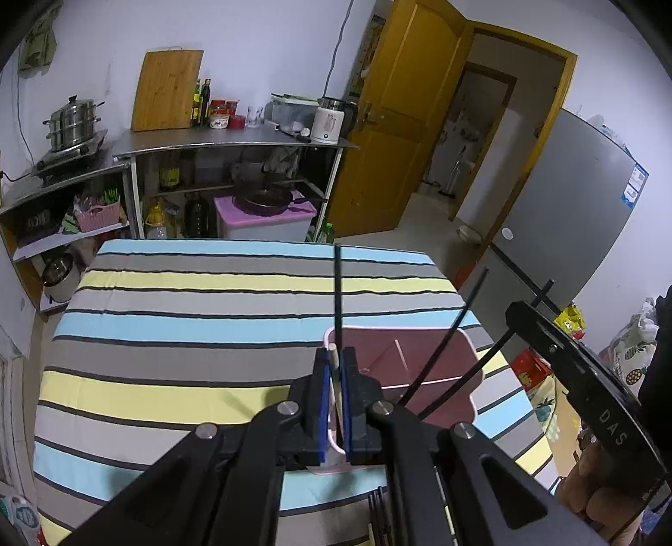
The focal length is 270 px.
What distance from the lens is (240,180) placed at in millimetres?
1351

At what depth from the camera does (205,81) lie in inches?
38.02

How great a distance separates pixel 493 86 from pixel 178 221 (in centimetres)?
348.1

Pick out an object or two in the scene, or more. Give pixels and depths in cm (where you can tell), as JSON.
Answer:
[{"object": "fork", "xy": [377, 521]}, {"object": "striped tablecloth", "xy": [187, 318], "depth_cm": 31.5}, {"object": "black-tipped chopstick", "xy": [339, 293]}, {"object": "bottles", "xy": [204, 101], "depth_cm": 102.6}, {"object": "pink basket", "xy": [428, 357]}]

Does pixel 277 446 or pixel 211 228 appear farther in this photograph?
pixel 211 228

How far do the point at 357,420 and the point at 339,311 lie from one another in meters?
0.070

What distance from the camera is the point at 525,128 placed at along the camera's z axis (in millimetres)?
1896

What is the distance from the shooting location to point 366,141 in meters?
1.444

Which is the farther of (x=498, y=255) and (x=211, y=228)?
(x=211, y=228)

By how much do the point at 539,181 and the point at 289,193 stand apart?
123.5cm

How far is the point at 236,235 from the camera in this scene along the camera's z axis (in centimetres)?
124.5

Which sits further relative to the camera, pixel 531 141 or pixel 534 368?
pixel 531 141

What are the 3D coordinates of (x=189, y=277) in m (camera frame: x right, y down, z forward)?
(-0.235, 0.004, 0.380)

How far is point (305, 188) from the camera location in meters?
1.598

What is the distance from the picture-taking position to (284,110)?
1.205 metres

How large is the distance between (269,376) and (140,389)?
0.531 feet

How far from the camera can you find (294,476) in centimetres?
21.0

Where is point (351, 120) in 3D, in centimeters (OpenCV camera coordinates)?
(8.0, -78.5, 120.6)
